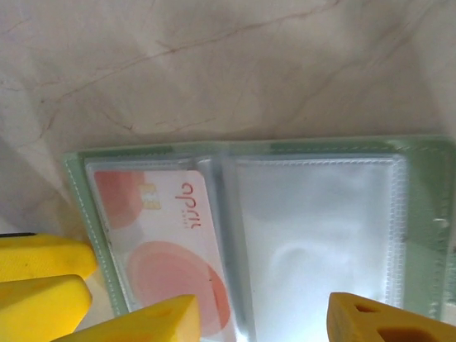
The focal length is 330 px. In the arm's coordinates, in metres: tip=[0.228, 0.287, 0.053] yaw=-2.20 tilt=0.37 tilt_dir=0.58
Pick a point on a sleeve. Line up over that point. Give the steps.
Sleeve: pixel (319, 254)
Where the gripper would land: (291, 255)
Error right in the picture ≈ 0.010 m
Error up in the picture ≈ 0.001 m
Picture right, in the arm's axes = (cos(yaw), sin(yaw)) = (cos(-2.20), sin(-2.20)) = (-0.589, -0.808)
Picture up, in the arm's axes = (-sin(yaw), cos(yaw)) = (0.808, -0.589)
Move = error right * picture right + error up * picture up = 0.010 * (-0.589, -0.808) + 0.001 * (0.808, -0.589) = (-0.005, -0.009) m
New position = tip + move = (0.228, 0.287) + (-0.005, -0.009) = (0.223, 0.278) m
Length of the move = sqrt((-0.005)^2 + (-0.009)^2) = 0.010 m
Lined up to begin with (within 0.02 m)? 0.010 < 0.02, so yes
